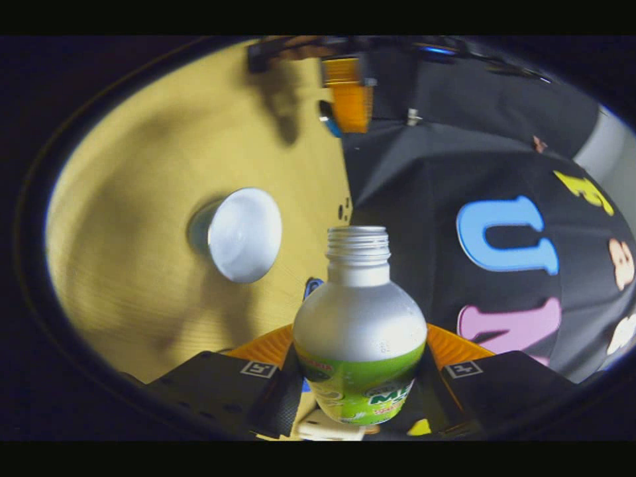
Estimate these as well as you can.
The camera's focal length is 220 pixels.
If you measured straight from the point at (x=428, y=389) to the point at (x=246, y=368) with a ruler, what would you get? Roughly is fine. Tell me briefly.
Measured point to point, the point at (x=428, y=389) and the point at (x=246, y=368) are 8 cm apart.
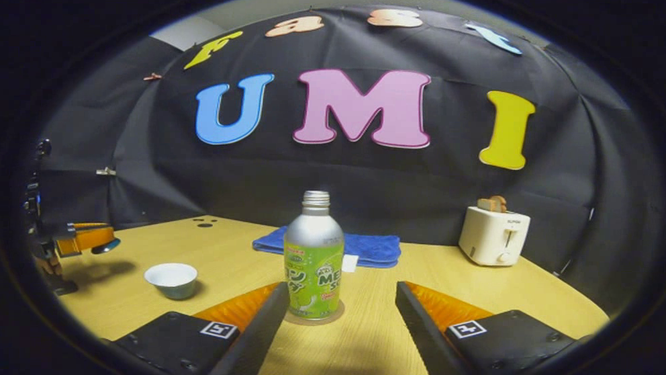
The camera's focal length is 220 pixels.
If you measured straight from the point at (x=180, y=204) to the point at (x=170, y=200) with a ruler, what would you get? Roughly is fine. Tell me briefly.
Measured point to point, the point at (x=180, y=204) and the point at (x=170, y=200) are 5 cm apart.
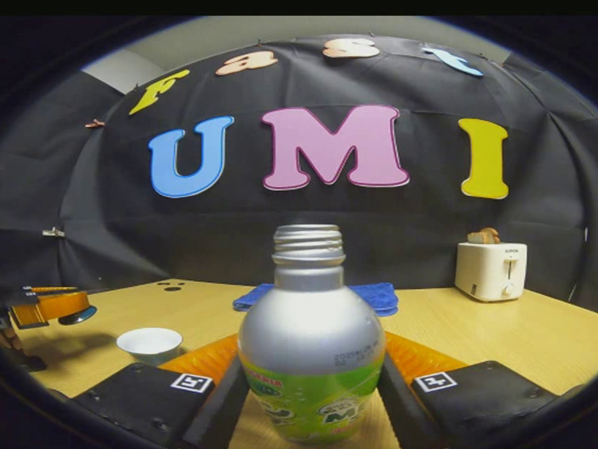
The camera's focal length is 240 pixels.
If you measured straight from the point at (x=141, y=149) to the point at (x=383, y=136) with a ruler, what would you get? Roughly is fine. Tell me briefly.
Measured point to point, the point at (x=141, y=149) and the point at (x=383, y=136) are 73 cm apart.
